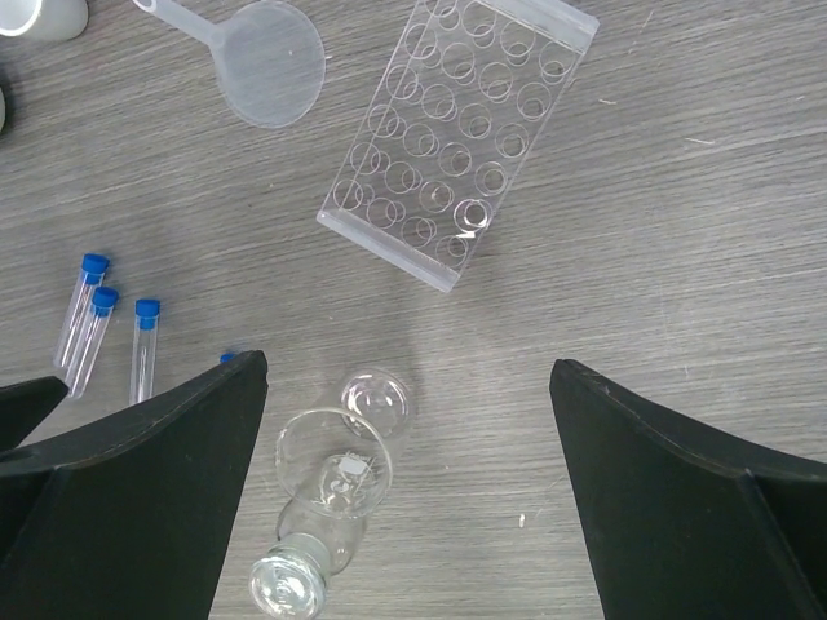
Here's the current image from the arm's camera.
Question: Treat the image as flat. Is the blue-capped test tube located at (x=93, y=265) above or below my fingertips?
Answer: Above.

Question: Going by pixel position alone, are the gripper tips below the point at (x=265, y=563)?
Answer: No.

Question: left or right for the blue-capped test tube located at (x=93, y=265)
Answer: Left.

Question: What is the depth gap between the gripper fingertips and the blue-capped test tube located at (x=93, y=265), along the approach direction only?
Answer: 14 centimeters.

